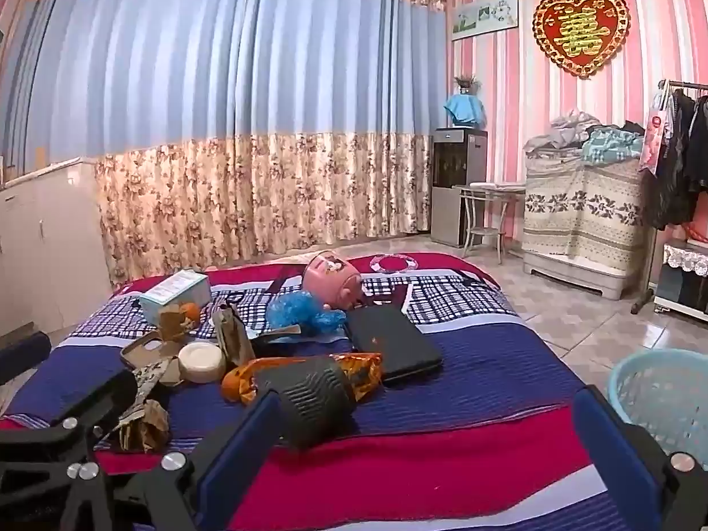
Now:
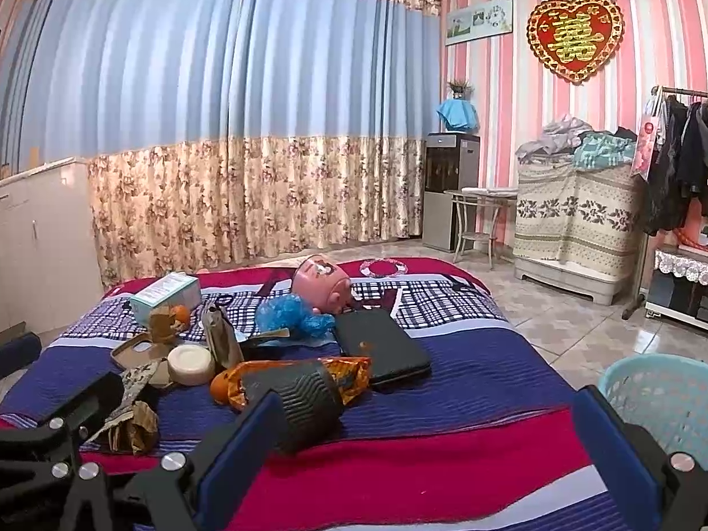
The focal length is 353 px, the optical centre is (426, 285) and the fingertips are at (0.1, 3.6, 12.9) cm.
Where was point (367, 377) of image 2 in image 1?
[379, 373]
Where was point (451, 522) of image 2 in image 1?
[463, 517]
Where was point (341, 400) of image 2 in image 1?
[353, 396]
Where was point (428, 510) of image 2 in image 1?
[440, 506]
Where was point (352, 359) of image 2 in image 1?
[364, 355]
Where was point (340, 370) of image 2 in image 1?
[352, 366]
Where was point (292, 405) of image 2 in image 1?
[305, 402]
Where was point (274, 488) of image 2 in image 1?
[286, 484]
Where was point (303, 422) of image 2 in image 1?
[315, 419]
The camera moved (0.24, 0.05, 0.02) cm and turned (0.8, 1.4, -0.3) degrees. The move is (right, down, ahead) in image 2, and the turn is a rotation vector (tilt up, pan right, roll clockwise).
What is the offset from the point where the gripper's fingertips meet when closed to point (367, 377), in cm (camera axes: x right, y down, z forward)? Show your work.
In image 1: (379, 373)
Lens distortion: small
Without the rotation = (379, 373) rotated by (-0.8, -1.4, 0.3) degrees = (370, 378)
Shift in x = 370 − 367 = 3 px, too small to triangulate
Depth ≈ 32.7 cm
Right of the camera ≈ -5.6 cm
Down from the camera ≈ 8.8 cm
From the fingertips = (right, down, depth) − fingertips = (-5.6, 8.8, 32.7) − (0.1, 3.6, 12.9) = (-5.7, 5.2, 19.8) cm
Between the fingers? no
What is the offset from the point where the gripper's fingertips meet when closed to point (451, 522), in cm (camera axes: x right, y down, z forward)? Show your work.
In image 1: (463, 517)
Lens distortion: too large to triangulate
Depth ≈ 20.4 cm
Right of the camera ≈ 1.8 cm
Down from the camera ≈ 16.5 cm
From the fingertips = (right, down, depth) − fingertips = (1.8, 16.5, 20.4) − (0.1, 3.6, 12.9) = (1.7, 12.9, 7.5) cm
Between the fingers? no
